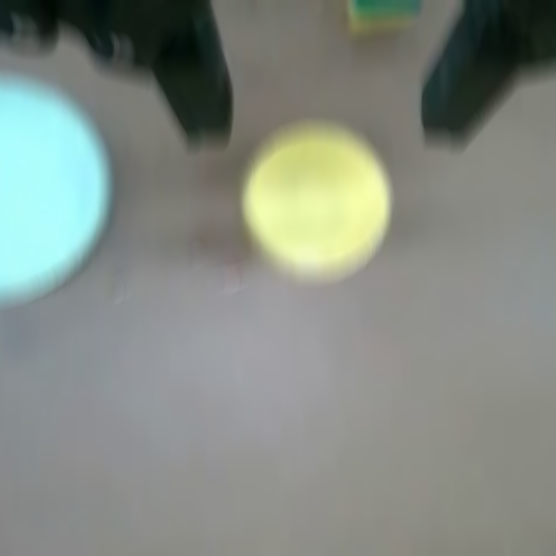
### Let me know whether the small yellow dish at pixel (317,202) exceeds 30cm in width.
No

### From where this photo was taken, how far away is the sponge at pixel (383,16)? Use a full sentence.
The sponge at pixel (383,16) lies at roughly 42.0cm from the camera.

